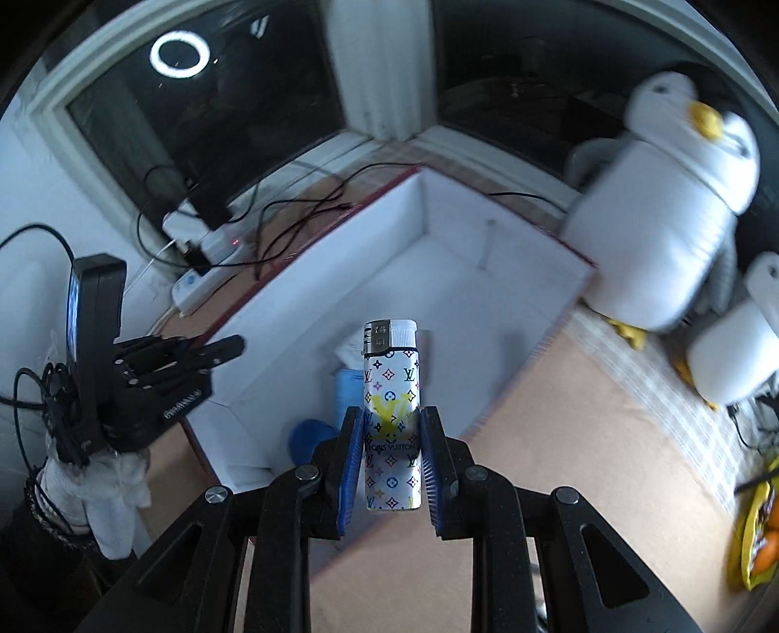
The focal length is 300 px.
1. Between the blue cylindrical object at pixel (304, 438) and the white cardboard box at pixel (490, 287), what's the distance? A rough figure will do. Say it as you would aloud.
two hundred thirty-four millimetres
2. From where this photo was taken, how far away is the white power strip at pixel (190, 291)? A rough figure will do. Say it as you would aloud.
three hundred twenty millimetres
